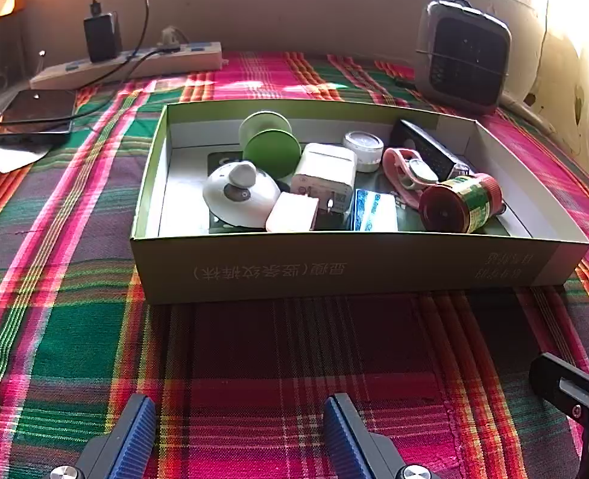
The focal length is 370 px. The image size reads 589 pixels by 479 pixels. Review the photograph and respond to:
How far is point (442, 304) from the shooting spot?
0.164 m

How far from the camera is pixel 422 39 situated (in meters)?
0.382

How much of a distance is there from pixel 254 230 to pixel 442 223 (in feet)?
0.325

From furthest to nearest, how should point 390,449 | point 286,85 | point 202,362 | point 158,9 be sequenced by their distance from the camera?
point 158,9, point 286,85, point 202,362, point 390,449

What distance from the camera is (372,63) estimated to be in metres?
0.538

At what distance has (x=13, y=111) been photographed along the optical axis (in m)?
0.263

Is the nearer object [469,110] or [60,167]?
[60,167]

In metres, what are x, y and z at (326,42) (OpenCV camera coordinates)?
(0.062, -0.323, 0.546)

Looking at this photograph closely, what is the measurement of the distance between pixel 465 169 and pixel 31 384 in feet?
0.835

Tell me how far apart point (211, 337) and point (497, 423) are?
12.1 centimetres

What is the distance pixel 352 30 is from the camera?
53.5 centimetres

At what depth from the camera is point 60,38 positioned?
483 millimetres

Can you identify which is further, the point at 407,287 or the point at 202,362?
the point at 407,287

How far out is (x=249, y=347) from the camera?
135mm

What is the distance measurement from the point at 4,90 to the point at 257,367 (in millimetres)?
627

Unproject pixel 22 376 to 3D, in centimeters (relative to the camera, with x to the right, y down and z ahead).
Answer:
(-10.7, 5.0, 11.0)

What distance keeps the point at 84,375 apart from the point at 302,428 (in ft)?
0.275

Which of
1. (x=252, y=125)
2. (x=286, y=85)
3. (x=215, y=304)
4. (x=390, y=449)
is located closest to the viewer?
(x=390, y=449)

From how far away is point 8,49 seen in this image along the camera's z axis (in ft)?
1.403

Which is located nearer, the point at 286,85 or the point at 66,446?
the point at 66,446

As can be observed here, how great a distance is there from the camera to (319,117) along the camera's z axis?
0.253 meters

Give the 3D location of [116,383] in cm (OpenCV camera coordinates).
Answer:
(-6.4, 5.1, 11.6)

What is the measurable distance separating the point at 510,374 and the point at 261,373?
111 millimetres
